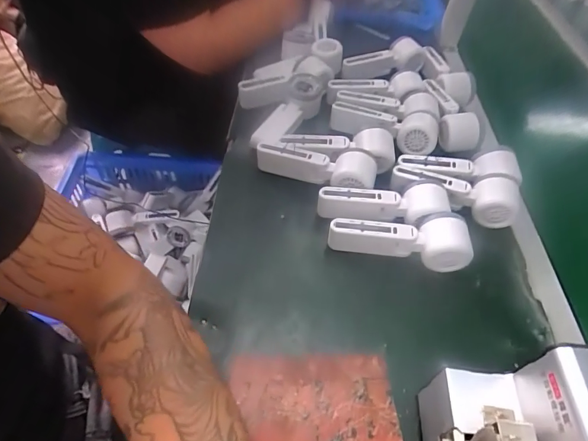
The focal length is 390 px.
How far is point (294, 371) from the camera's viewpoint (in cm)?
34.6

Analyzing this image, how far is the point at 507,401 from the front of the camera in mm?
320

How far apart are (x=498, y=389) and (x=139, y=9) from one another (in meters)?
0.848

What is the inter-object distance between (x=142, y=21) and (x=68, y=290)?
0.657 metres

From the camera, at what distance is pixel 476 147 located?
0.593 meters

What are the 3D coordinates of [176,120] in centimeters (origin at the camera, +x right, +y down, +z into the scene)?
(-26.6, -22.6, 88.2)

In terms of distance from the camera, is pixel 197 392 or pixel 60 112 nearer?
pixel 197 392

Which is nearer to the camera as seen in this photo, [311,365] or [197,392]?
[197,392]

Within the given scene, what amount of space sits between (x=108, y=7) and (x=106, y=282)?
739 mm

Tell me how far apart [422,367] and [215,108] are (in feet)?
1.958

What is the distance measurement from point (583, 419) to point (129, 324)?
326 millimetres

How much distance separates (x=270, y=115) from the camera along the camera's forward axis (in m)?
0.558

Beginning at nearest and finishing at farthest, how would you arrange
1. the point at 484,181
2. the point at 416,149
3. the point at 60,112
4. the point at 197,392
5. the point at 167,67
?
the point at 197,392 < the point at 484,181 < the point at 416,149 < the point at 167,67 < the point at 60,112

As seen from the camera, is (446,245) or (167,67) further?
(167,67)

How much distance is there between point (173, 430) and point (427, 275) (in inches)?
12.66

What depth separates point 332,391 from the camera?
0.340 meters

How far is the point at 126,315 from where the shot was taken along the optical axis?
0.286 m

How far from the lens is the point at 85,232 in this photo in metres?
0.289

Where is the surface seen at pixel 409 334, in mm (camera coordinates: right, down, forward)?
(126, 124, 423)

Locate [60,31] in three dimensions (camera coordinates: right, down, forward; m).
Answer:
(-0.539, -0.435, 0.899)

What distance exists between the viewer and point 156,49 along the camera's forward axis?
0.752 meters

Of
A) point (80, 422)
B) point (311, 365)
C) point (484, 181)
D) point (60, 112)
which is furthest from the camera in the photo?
point (60, 112)

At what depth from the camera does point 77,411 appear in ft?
1.431
